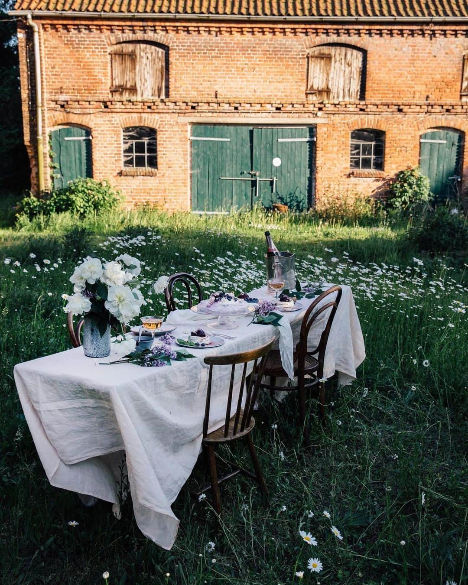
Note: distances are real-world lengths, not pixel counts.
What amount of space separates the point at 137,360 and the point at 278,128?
42.2 feet

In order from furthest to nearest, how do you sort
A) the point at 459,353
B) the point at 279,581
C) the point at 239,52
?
the point at 239,52
the point at 459,353
the point at 279,581

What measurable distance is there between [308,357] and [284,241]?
642cm

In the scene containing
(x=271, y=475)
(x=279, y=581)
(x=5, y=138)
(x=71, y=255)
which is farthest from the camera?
(x=5, y=138)

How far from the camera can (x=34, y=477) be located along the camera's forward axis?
139 inches

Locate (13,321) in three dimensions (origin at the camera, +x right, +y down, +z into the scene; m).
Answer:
(-2.18, 0.29, 5.70)

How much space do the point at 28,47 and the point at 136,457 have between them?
14.2m

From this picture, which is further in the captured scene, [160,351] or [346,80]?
[346,80]

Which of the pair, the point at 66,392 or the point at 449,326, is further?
the point at 449,326

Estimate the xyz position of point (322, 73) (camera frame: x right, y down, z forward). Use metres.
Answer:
(2.27, -5.63, 14.77)

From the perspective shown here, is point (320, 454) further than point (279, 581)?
Yes

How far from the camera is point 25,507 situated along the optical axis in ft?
10.9

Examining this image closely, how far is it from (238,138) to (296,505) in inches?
497

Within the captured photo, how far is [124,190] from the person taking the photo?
14891 millimetres

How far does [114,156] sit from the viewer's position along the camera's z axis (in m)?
14.8

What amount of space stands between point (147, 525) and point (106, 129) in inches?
522

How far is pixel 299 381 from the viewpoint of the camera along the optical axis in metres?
4.18

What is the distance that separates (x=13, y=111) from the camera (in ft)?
67.3

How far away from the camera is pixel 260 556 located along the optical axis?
3084mm

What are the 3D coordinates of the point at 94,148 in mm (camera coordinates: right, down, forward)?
(-3558, -3657, 14664)

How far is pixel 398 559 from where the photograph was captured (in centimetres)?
302

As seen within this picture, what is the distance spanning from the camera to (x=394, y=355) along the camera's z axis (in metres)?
5.46

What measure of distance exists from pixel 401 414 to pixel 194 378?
2.25 meters
